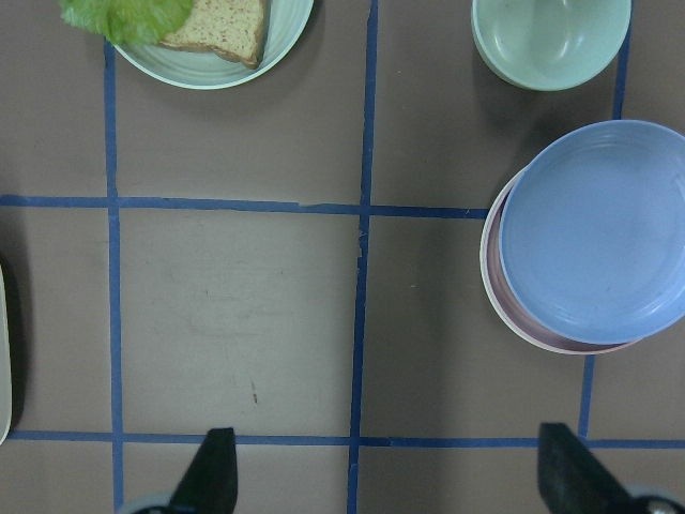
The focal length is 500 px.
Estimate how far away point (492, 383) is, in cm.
51.5
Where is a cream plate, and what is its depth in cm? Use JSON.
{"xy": [191, 70], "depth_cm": 45.4}
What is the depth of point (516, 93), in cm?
47.7
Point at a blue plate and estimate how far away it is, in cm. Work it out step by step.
Position in the image: (593, 230)
Endpoints: (592, 124), (592, 343)
Size in pixels = 343 − 124 = 219 px
Actual size ≈ 19.9 cm
Distance = focal length × actual size ÷ size in pixels = 500 × 19.9 ÷ 219 = 45.4 cm
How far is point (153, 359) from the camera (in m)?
0.499
